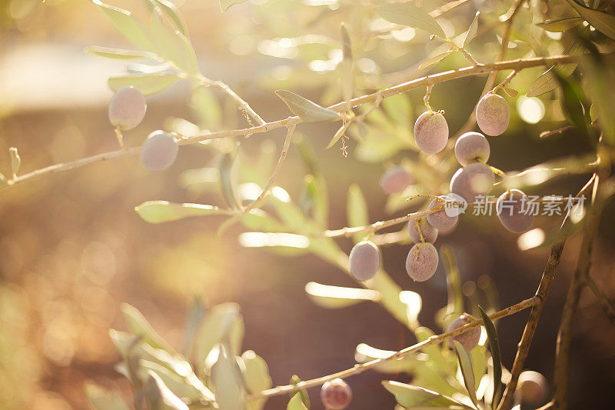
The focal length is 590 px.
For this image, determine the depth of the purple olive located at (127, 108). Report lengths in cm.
25.8 centimeters.
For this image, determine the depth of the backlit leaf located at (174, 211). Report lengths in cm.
29.4 centimeters.
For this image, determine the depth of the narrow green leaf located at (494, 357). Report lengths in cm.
24.1 centimeters.
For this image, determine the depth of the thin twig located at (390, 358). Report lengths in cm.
23.8 centimeters.
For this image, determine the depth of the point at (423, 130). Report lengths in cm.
24.6 centimeters.
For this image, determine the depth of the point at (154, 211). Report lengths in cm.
28.8 centimeters.
